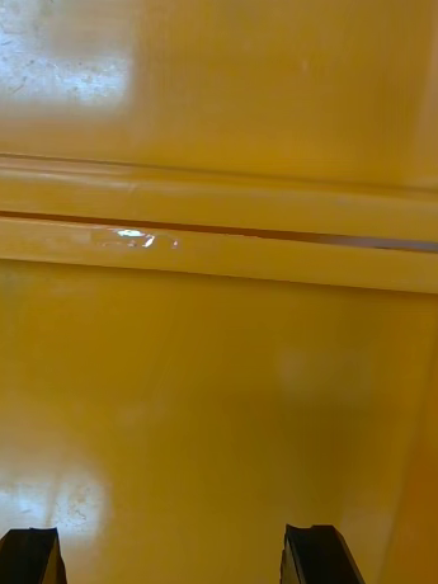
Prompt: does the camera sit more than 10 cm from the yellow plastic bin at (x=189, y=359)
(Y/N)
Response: Y

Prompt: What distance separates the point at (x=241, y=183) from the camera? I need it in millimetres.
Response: 211 mm

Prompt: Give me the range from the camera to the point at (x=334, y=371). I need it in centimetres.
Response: 26.8 cm

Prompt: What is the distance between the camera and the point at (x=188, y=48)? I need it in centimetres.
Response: 22.4 cm

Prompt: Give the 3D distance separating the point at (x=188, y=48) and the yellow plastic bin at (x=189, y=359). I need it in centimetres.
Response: 14.7 cm

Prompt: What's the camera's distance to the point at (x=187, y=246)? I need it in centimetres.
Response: 17.9 cm

